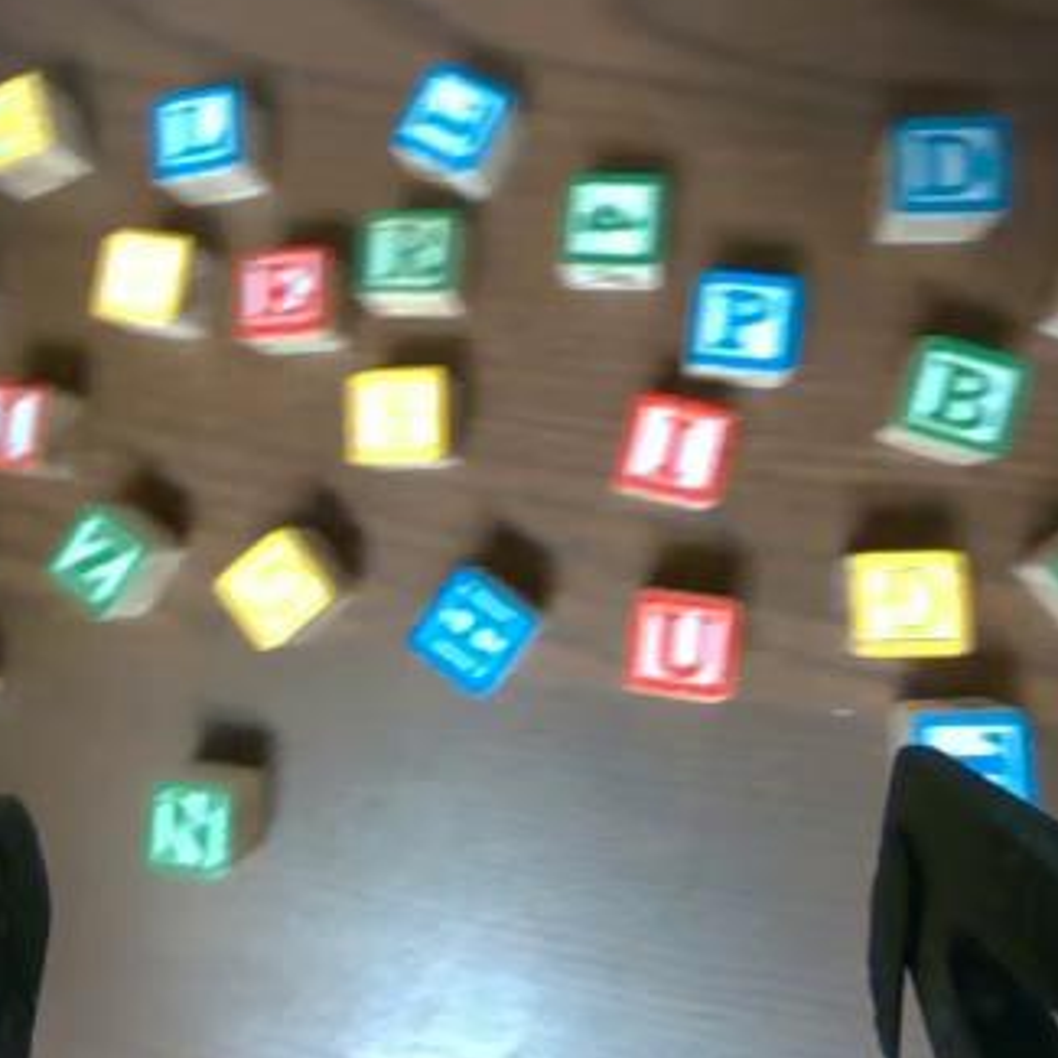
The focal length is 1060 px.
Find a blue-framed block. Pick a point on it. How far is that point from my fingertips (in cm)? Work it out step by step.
Where the fingertips would meet: pixel (427, 864), depth: about 9.5 cm
Blue-framed block: pixel (480, 626), depth: about 33.5 cm
Forward = object depth - fingertip depth = 33.5 - 9.5 = 24.0 cm
Right of the fingertips: about 1.6 cm
Down from the fingertips: about 1.3 cm
Straight-line distance = sqrt(forward^2 + right^2 + down^2) = sqrt(24.0^2 + 1.6^2 + 1.3^2) = 24.1 cm
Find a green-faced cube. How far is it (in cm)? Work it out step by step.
Pixel: (965, 385)
Edge pixels: (939, 460), (974, 345)
Size in the image = sqrt((974 - 939)^2 + (460 - 345)^2) = 120 px
Actual size: about 3.5 cm
Distance = focal length * actual size / size in the image = 1060 * 3.5 / 120 = 30.9 cm
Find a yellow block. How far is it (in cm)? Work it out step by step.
Pixel: (913, 610)
Edge pixels: (851, 603), (968, 603)
Size in the image = 968 - 851 = 117 px
Actual size: about 3.3 cm
Distance = focal length * actual size / size in the image = 1060 * 3.3 / 117 = 29.9 cm
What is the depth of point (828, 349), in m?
0.347
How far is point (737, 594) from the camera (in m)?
0.347
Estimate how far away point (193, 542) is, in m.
0.392
